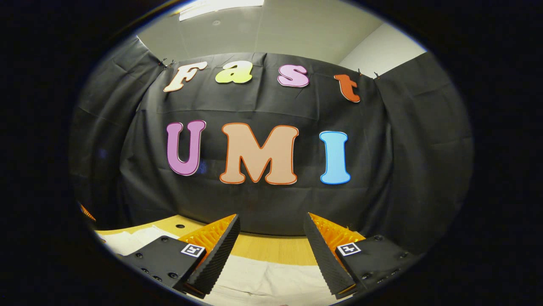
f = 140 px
1. How far does the wall at column 263, row 199 lie from the point of view of this shot? I need it in mm. Roughly is fine. Return JSON.
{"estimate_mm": 607}
2. Let me know the depth of the table at column 271, row 248. I need it in mm. Roughly is fine. Return JSON.
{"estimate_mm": 494}
3. distance camera point column 277, row 114
I need it in mm. Roughly is fine. Return JSON.
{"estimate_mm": 671}
4. Which one is closer to the lens, point column 350, row 195 or point column 358, row 130, in this image? Return JSON.
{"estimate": "point column 350, row 195"}
5. Of point column 204, row 103 and point column 314, row 84, which lies nearer to the camera? Return JSON.
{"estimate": "point column 204, row 103"}
